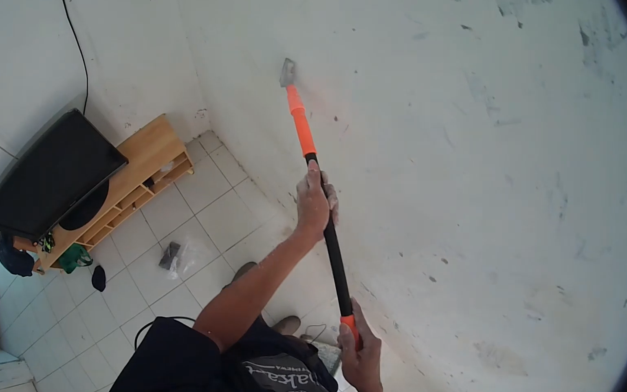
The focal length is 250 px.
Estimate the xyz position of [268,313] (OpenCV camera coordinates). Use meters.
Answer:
(-0.255, 0.705, 1.370)

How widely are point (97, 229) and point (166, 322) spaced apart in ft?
4.202

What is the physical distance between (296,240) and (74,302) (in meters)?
1.866

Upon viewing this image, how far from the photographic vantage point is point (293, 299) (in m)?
1.404

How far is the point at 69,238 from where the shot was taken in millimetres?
897

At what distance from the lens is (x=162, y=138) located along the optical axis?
1091 mm

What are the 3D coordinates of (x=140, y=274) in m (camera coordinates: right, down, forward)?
(-1.063, 0.504, 1.234)

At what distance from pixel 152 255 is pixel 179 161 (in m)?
0.610

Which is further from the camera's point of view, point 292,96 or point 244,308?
point 292,96

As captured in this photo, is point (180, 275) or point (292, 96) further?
point (180, 275)

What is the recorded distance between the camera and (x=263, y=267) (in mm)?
387

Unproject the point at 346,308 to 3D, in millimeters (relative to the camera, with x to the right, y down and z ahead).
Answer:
(61, 191, 397)

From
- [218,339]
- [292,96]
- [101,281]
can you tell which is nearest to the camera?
[218,339]

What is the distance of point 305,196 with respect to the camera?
419 mm

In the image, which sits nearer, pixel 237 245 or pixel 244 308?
pixel 244 308

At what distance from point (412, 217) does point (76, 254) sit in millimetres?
1758

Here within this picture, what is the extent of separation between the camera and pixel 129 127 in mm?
1045

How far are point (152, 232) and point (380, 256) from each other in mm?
1341

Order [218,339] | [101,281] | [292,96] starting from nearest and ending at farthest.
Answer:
[218,339]
[292,96]
[101,281]

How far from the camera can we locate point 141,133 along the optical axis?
1.092m

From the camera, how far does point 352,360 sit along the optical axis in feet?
1.105

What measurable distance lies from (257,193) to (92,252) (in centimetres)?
127.3

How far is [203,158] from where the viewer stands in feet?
5.010
